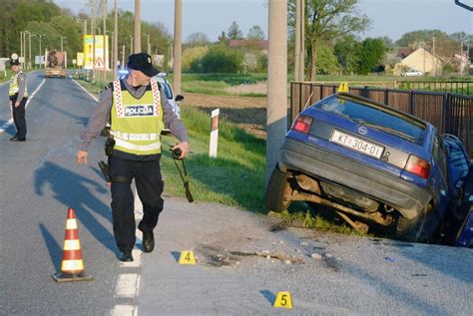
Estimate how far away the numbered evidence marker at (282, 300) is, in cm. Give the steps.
Opposite edges: (273, 304), (293, 304)
Real size across the view ~ 14.2 cm
Apparent size = 293 - 273 = 20 px
Focal length ~ 890 px
Depth = focal length * real size / apparent size = 890 * 14.2 / 20 = 631.9 cm
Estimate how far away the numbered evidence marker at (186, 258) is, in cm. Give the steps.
Opposite edges: (178, 259), (196, 259)
Real size across the view ~ 15.6 cm
Apparent size = 196 - 178 = 18 px
Depth = focal length * real size / apparent size = 890 * 15.6 / 18 = 771.3 cm
